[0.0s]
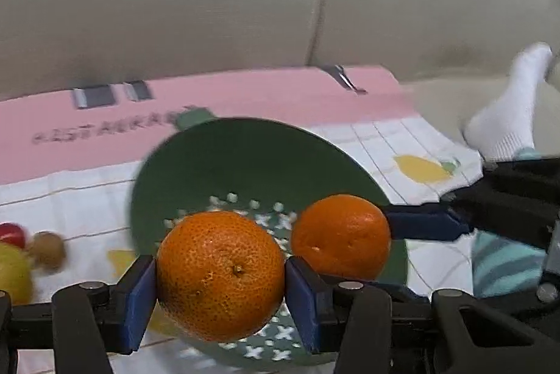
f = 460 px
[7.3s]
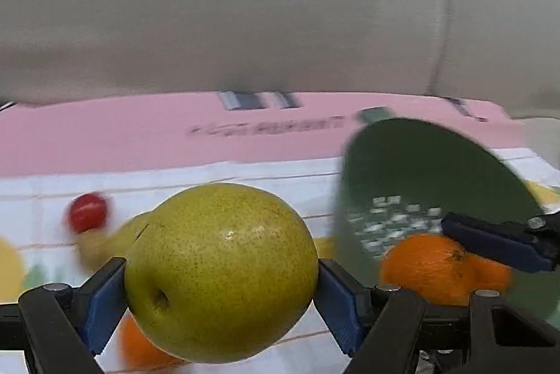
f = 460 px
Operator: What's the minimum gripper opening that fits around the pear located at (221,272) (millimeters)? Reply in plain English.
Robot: 54 millimetres or so.
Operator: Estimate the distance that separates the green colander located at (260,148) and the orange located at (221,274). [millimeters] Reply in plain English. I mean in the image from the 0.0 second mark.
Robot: That's roughly 244 millimetres.
